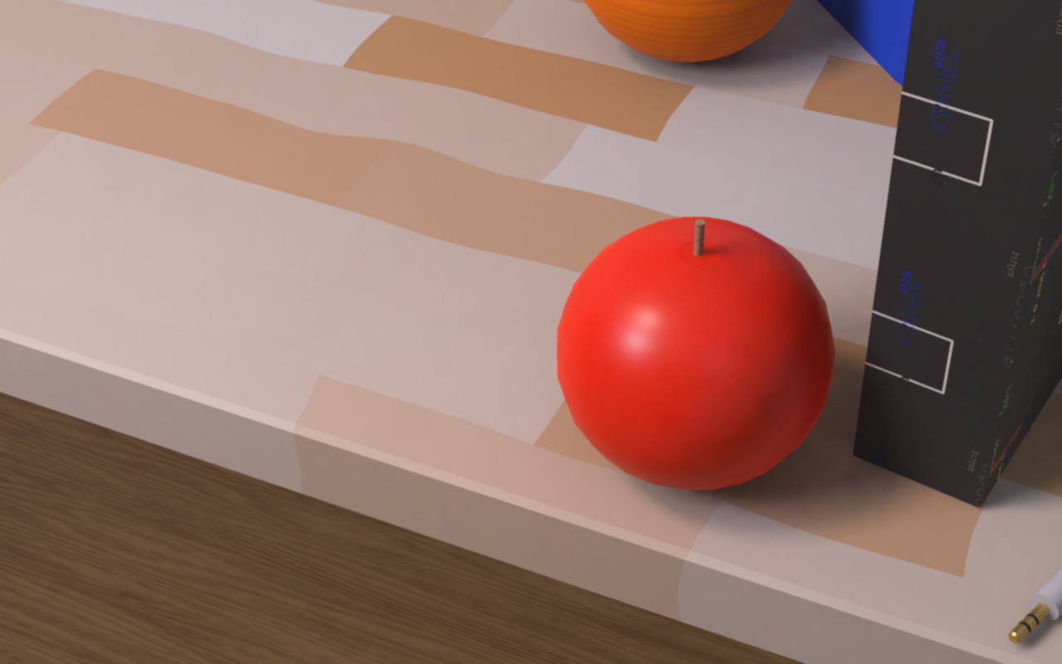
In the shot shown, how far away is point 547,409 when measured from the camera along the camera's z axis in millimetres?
497

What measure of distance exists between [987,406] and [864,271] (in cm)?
10.8

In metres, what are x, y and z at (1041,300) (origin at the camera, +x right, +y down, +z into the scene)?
(0.129, -0.008, 0.432)

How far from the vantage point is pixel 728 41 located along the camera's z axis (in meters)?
0.604

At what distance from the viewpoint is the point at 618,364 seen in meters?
0.433

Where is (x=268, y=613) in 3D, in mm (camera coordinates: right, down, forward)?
(-227, 244, 1477)

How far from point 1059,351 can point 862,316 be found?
65 mm

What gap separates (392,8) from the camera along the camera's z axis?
66.9 centimetres

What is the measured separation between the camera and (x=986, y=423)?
1.454 feet

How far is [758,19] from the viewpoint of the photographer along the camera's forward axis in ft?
1.973

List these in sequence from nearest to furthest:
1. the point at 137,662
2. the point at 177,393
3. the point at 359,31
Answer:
the point at 177,393
the point at 359,31
the point at 137,662

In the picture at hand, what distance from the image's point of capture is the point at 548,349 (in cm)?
51.7

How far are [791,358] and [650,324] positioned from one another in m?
0.037

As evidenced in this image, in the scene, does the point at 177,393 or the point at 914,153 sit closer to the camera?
the point at 914,153

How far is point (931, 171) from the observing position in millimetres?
407

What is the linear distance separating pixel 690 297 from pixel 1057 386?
135mm

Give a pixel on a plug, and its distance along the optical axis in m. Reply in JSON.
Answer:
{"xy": [1041, 609], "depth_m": 0.430}
